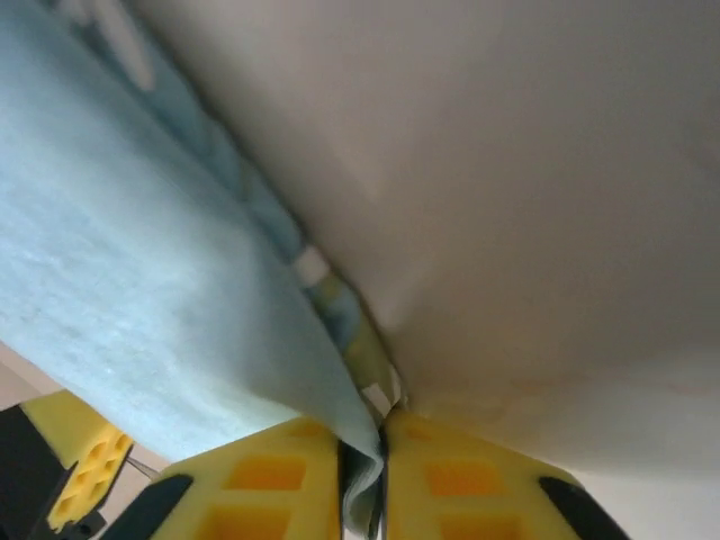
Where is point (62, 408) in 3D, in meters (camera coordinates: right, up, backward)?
(-0.126, -0.059, -0.187)

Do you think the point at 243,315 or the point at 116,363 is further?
the point at 116,363

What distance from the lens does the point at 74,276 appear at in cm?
10.0

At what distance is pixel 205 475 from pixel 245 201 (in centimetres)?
4.5

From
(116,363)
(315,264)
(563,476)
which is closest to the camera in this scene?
(563,476)

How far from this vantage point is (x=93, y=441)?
0.617 feet

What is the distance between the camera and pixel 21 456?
0.18 metres

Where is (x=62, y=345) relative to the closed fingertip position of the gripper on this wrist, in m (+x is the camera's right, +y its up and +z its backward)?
(-0.083, 0.013, -0.027)

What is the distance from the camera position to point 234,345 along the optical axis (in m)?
0.10

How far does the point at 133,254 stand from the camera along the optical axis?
0.09m

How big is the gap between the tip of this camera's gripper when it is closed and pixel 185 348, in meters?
0.04

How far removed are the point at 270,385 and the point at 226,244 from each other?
0.03 meters

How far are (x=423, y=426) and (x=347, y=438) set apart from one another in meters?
0.01

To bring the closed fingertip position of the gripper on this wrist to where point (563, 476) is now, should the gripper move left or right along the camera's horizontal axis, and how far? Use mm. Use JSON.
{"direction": "right", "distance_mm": 28}

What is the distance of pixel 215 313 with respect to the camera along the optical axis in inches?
3.65

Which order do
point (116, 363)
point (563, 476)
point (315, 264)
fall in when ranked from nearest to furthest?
1. point (563, 476)
2. point (315, 264)
3. point (116, 363)

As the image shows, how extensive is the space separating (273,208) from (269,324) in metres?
0.02

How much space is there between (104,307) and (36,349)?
0.04 metres

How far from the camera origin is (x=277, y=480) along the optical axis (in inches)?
2.66

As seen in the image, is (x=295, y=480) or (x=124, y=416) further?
(x=124, y=416)

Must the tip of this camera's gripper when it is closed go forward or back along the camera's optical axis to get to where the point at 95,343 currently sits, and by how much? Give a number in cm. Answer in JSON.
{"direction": "forward", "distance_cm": 2.1}

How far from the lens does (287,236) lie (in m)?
0.08

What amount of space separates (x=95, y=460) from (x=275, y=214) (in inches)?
7.14

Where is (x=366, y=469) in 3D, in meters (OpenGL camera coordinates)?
(0.001, -0.034, -0.075)

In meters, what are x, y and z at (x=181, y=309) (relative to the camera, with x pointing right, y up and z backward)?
(-0.038, -0.009, -0.095)

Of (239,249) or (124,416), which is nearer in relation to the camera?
(239,249)

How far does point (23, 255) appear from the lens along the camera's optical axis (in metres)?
0.10
